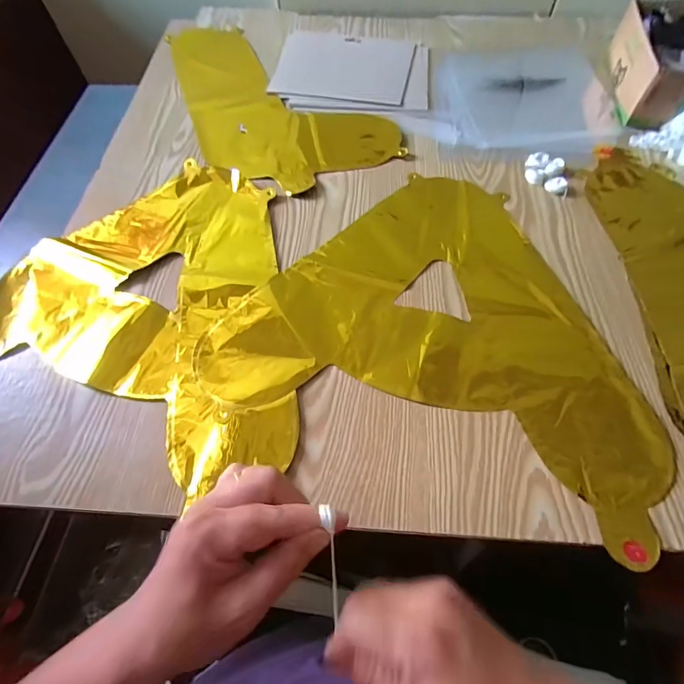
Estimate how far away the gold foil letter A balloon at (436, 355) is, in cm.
39.2
